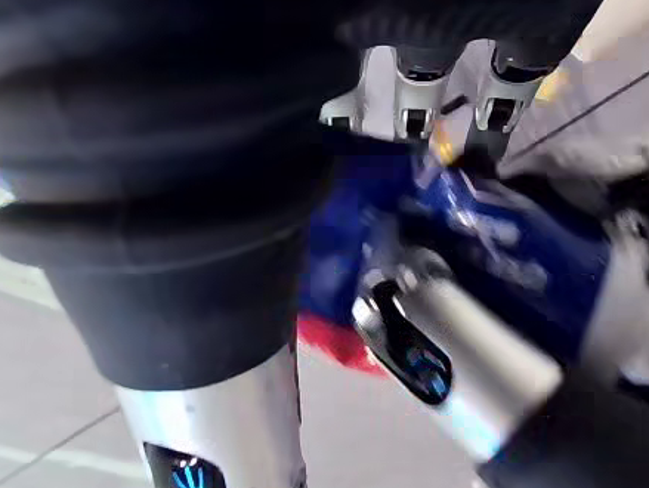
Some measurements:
The estimated depth of pixel <577, 475> from the camera is 9.0 cm.
The estimated depth of pixel <157, 383> from the camera is 7.3 cm.
Measured from the camera, pixel <269, 296> is 7.1 cm away.
In this photo, of pixel <633, 343> and pixel <221, 410>, the one closer to the camera is pixel <221, 410>.
Pixel <138, 320> has a depth from the camera of 6.5 cm.
The z-distance from the camera to pixel <116, 376> is 7.4 cm.
